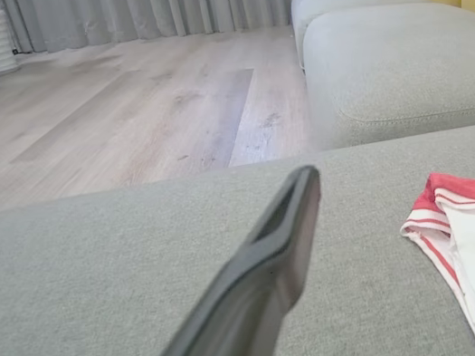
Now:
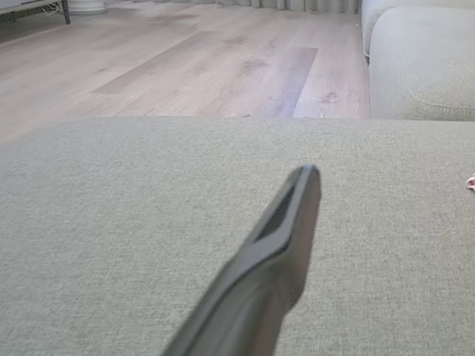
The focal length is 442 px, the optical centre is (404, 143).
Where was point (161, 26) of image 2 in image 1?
[82, 74]
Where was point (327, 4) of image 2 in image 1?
[257, 19]
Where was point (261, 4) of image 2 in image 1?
[187, 32]
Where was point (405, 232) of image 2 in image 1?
[331, 319]
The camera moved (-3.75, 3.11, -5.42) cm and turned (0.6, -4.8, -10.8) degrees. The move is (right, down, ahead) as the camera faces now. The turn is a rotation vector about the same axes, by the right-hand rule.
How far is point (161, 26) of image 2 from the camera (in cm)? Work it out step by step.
Match in image 1: (82, 74)
Lens distortion: too large to triangulate
Estimated depth ≈ 259.6 cm
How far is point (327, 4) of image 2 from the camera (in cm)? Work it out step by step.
Match in image 1: (257, 19)
Lens distortion: small
Corrected for the turn = (257, 19) rotated by (-0.6, 4.8, 10.8) degrees = (322, 5)
Parallax in x = 322 - 327 = -5 px, too small to triangulate
Estimated depth ≈ 359.6 cm
